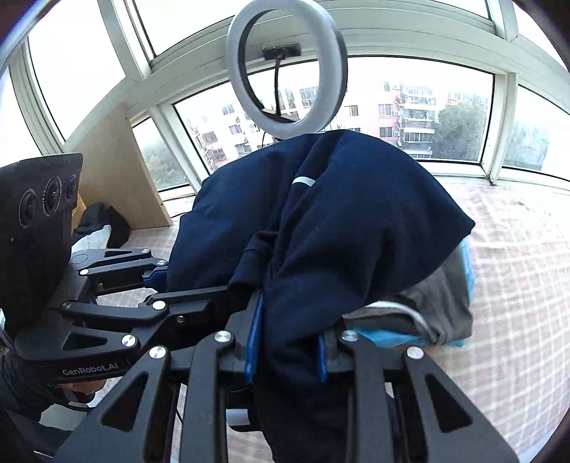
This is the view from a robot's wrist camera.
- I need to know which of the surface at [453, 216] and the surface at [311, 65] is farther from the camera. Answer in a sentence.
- Comparing the surface at [453, 216] with the surface at [311, 65], the object at greater depth is the surface at [311, 65].
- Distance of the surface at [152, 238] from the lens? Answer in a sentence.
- The distance between the lens and the surface at [152, 238] is 568mm.
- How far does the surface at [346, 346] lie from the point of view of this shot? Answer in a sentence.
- Relative to the camera, the surface at [346, 346] sits at a depth of 72mm.
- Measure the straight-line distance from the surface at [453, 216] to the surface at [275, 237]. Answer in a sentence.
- As the crow flies, the surface at [453, 216] to the surface at [275, 237] is 103mm.
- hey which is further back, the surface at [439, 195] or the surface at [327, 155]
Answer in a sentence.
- Ranking the surface at [439, 195] and the surface at [327, 155] by depth, the farther comes out as the surface at [327, 155].
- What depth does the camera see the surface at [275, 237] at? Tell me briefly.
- The surface at [275, 237] lies at roughly 123mm from the camera.
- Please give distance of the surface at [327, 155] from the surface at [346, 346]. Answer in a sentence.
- The surface at [327, 155] and the surface at [346, 346] sit about 109mm from each other.
